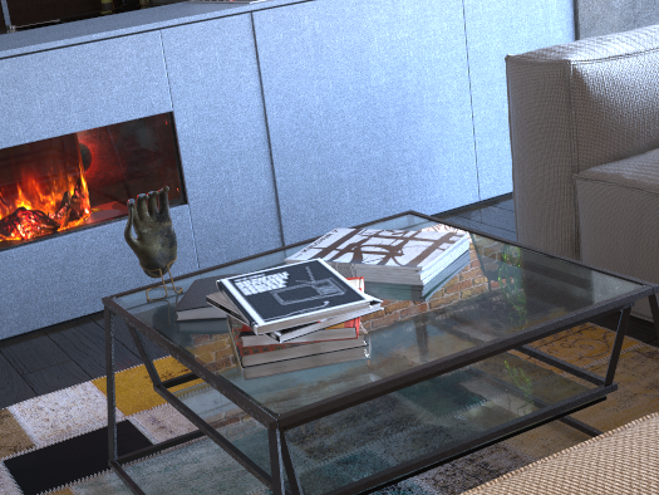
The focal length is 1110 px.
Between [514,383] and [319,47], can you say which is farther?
[319,47]

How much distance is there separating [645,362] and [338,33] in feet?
5.09

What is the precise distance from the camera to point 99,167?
3316 millimetres

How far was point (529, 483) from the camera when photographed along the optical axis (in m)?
1.45

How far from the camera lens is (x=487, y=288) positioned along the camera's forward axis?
6.73ft

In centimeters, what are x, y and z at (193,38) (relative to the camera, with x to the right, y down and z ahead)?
(-41, -64, 337)

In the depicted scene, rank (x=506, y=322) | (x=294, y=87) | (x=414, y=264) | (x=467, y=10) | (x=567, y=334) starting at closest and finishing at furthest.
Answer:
(x=506, y=322) → (x=414, y=264) → (x=567, y=334) → (x=294, y=87) → (x=467, y=10)

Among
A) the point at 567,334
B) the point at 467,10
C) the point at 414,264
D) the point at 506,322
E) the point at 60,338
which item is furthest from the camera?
the point at 467,10

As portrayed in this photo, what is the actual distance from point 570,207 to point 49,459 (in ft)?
4.89

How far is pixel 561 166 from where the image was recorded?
9.75 feet

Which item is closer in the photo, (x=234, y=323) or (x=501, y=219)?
(x=234, y=323)

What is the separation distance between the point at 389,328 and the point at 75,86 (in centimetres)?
166

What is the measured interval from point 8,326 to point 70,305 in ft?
0.65

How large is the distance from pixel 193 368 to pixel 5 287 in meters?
1.55

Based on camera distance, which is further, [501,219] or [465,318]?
[501,219]

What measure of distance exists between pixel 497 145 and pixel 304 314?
7.91ft

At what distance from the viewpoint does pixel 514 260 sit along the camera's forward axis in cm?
218

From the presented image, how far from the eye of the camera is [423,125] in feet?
12.6

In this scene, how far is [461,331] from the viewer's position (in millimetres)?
1871

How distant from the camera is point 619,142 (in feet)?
9.63

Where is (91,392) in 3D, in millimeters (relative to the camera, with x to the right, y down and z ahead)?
(-609, 371, 2809)

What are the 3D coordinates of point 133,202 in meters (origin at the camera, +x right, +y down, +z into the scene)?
(-0.38, -0.09, 2.13)

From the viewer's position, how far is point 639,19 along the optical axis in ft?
13.9
